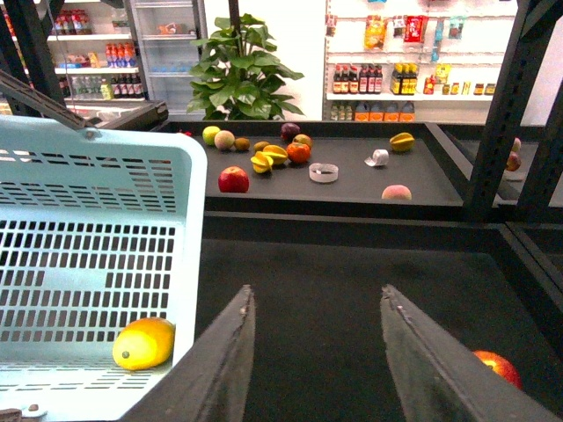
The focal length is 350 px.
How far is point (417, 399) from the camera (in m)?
0.08
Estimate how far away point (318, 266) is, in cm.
78.0
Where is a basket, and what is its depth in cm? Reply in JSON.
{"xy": [88, 176], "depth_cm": 44.9}
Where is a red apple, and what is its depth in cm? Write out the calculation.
Position in the image: (233, 179)
Edges: (218, 179), (248, 179)
Span in the image = 248 - 218 = 30 px
True span ≈ 8.9 cm
Distance from the camera = focal length × true span / span in the image = 350 × 8.9 / 30 = 103.8 cm
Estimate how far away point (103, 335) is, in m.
0.50
